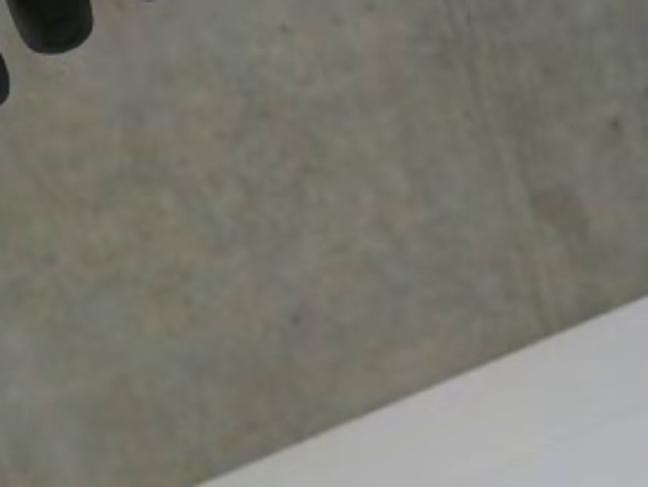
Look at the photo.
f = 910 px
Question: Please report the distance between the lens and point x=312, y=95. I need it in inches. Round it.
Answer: 28 in

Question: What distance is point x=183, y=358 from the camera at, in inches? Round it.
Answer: 29 in

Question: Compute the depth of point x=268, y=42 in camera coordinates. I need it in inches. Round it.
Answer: 28 in

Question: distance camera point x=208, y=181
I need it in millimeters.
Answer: 708 mm

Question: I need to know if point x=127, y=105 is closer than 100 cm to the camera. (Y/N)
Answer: Y

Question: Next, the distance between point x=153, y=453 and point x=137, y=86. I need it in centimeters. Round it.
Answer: 29 cm

